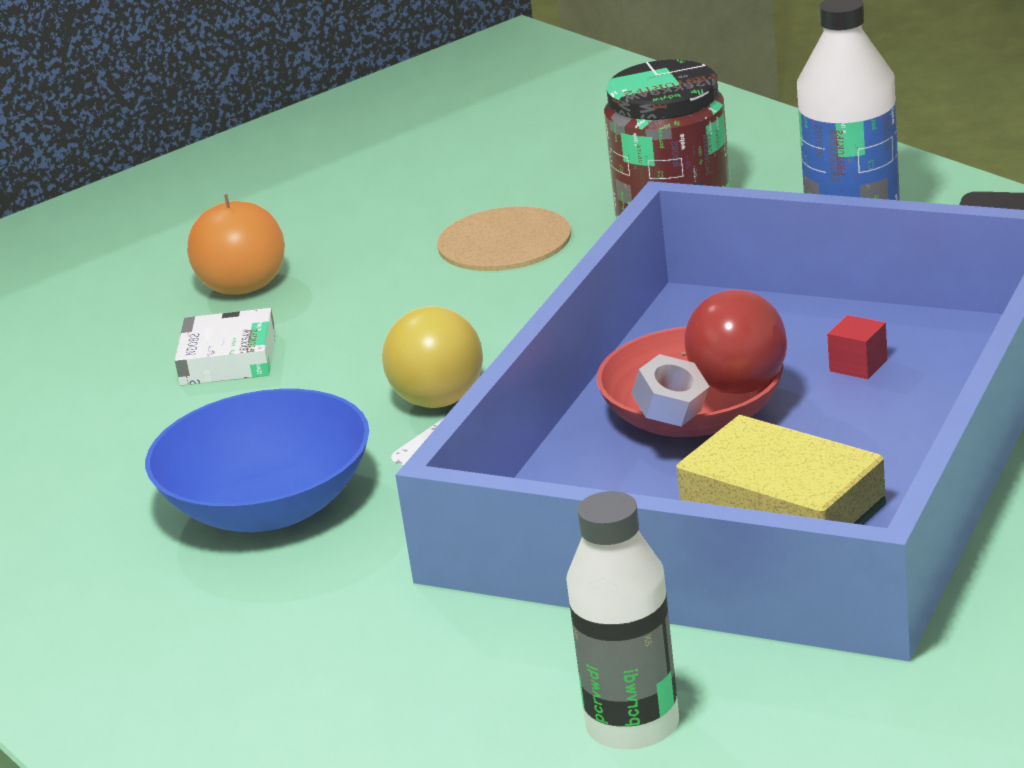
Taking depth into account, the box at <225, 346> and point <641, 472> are 1.1 feet apart.
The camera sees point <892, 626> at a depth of 4.2 feet.
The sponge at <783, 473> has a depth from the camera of 4.6 feet.
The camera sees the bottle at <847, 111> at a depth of 5.4 feet.
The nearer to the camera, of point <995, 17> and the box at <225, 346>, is the box at <225, 346>.
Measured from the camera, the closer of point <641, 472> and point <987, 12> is point <641, 472>.
